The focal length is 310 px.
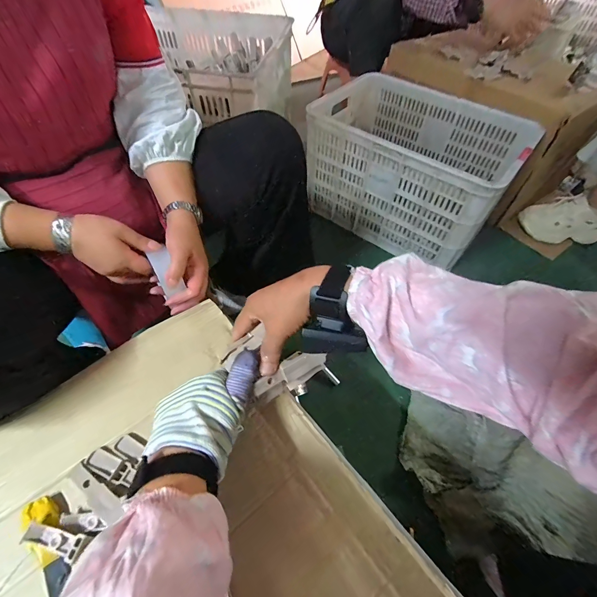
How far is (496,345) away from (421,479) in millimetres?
476

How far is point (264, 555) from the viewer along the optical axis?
311 millimetres

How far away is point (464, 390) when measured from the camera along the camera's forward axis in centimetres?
26.4

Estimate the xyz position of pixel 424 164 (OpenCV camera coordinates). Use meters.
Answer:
(0.281, -0.299, 0.695)

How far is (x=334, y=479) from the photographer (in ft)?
1.140

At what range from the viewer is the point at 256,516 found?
0.330 metres

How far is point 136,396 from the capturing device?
15.94 inches

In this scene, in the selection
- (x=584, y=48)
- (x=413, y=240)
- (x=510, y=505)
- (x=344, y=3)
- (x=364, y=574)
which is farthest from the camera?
(x=584, y=48)

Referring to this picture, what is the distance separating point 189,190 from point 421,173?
517 millimetres

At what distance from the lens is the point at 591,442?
0.185 meters

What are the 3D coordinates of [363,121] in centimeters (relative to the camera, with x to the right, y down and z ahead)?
(21.8, -59.4, 104.7)

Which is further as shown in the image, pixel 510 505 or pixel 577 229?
pixel 577 229

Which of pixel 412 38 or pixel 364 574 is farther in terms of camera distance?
pixel 412 38

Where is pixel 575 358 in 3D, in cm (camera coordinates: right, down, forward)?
(17.1, 3.7, 19.3)

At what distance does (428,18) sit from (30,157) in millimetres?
1086

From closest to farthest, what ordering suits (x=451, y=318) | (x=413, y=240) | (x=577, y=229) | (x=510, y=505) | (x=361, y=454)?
(x=451, y=318)
(x=510, y=505)
(x=361, y=454)
(x=413, y=240)
(x=577, y=229)

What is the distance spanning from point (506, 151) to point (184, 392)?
1006 mm

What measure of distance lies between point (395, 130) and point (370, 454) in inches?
37.66

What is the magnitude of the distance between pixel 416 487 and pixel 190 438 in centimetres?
50.3

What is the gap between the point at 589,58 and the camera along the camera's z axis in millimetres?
1697

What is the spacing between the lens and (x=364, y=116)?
103.6 centimetres

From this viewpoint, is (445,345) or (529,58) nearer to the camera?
(445,345)

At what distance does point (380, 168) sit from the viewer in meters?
0.790
